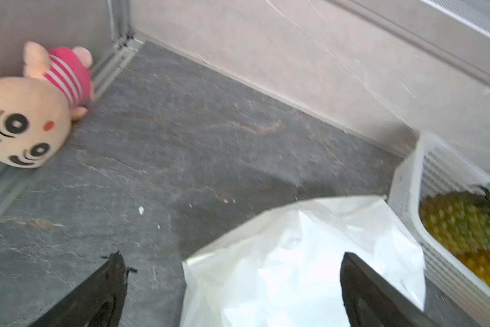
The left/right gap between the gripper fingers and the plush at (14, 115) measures 26 centimetres left.
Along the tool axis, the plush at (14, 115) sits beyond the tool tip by 18 centimetres.
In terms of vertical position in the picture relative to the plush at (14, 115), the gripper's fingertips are further down.
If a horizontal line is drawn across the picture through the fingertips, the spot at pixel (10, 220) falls above it.
